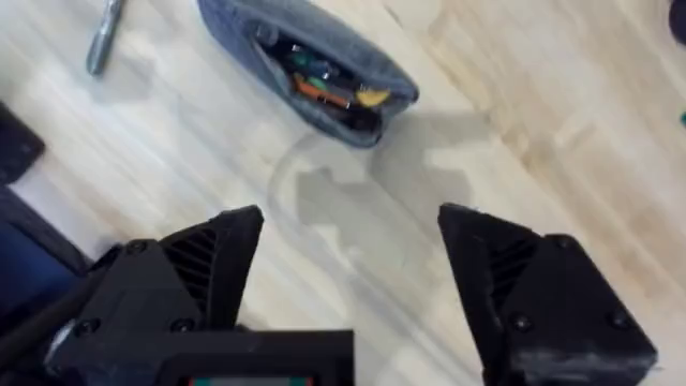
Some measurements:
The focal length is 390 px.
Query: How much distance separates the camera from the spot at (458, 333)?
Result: 19.4 inches.
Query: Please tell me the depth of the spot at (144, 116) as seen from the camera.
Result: Around 17.1 inches.
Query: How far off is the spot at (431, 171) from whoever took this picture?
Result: Around 17.7 inches.
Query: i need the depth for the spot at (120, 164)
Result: Approximately 17.5 inches.
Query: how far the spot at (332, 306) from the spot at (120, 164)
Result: Around 11.7 inches, point to point.
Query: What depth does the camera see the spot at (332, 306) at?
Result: Roughly 19.1 inches.
